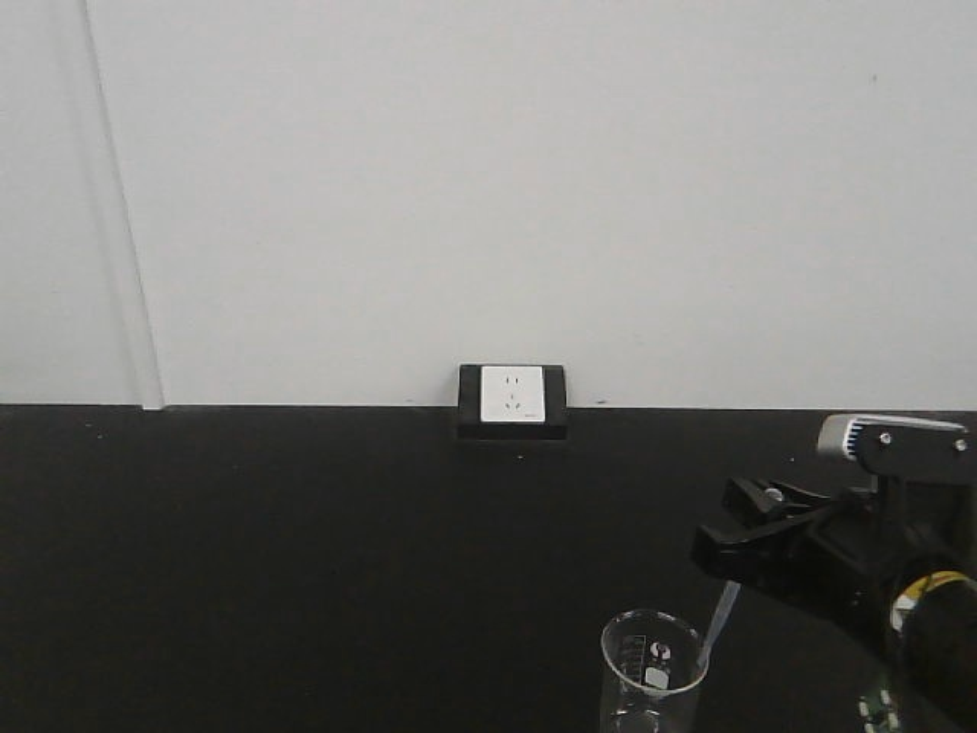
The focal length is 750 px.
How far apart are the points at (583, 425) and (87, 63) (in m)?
0.759
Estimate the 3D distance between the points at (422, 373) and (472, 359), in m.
0.074
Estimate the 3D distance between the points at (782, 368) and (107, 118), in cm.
94.2
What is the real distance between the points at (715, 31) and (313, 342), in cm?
64.2
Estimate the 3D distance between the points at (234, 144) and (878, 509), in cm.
83.8
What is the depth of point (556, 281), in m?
1.002
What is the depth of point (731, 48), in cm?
88.9
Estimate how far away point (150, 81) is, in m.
0.902
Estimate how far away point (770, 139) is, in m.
0.931
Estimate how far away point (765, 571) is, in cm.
41.7
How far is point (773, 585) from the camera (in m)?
0.420
